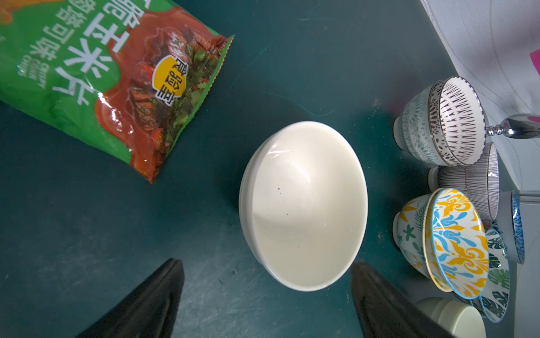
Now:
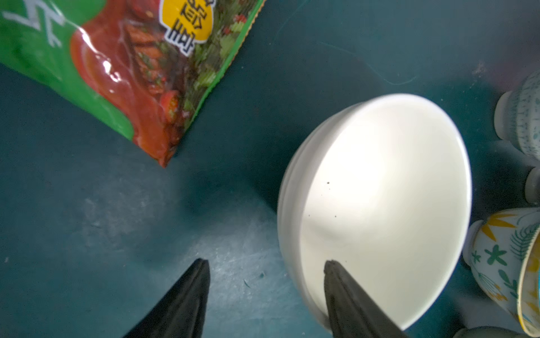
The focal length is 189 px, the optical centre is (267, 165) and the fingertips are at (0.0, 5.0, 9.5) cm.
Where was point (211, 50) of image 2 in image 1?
[184, 100]
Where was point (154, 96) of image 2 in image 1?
[147, 132]
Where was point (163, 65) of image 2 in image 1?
[154, 112]
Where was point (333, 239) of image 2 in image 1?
[288, 232]
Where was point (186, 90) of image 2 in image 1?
[167, 128]
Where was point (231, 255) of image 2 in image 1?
[206, 256]
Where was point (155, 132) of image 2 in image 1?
[147, 156]
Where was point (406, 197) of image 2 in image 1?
[332, 192]
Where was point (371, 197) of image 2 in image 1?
[310, 196]
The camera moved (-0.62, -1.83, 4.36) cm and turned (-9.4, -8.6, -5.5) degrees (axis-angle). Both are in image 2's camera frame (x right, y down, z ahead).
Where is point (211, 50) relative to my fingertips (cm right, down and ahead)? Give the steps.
Same point in image 1: (184, 100)
Lens distortion: small, but non-square pixels can throw off triangulation
Depth ≈ 9.7 cm
Right of the camera ≈ -2.9 cm
Down from the camera ≈ -5.5 cm
Offset = (right, down, depth) - fingertips = (-2.9, -5.5, 9.7) - (0.0, 5.0, 9.5) = (-2.9, -10.5, 0.2) cm
Between the fingers? no
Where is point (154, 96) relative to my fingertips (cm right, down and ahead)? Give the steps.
Same point in image 1: (147, 132)
Lens distortion: small
With the camera's turn undone = (147, 132) rotated by (9.4, 8.6, 5.5) degrees = (184, 93)
Parallax in x = 184 - 154 = 30 px
Pixels from centre = 184 - 267 = -83 px
Depth = (focal length * move right - pixels from centre * move ahead) / parallax = (189 * (-0.62) - (-83) * 4.36) / 30 = (-117.18 - (-361.88)) / 30 = 244.7 / 30 = 8.2 cm
Right of the camera ≈ -4.9 cm
Down from the camera ≈ -2.8 cm
Offset = (right, down, depth) - fingertips = (-4.9, -2.8, 8.2) - (0.0, 5.0, 9.5) = (-4.9, -7.8, -1.3) cm
Between the fingers? no
